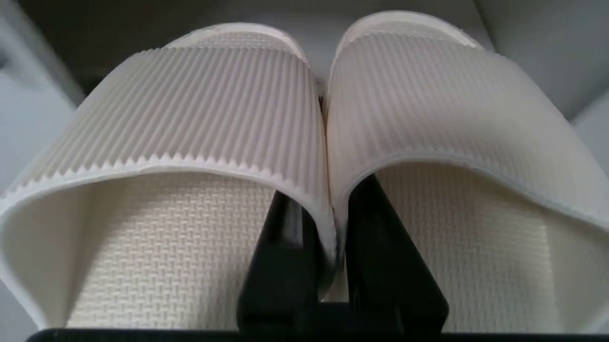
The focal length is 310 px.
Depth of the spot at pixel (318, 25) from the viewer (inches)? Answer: about 10.2 inches
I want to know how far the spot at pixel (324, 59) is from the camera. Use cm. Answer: about 24.7 centimetres
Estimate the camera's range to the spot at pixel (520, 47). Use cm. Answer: about 22.2 centimetres
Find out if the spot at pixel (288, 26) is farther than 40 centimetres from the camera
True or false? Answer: false
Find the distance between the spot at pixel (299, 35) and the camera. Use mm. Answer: about 251 millimetres
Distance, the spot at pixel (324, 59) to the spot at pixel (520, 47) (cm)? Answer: about 14.1 centimetres
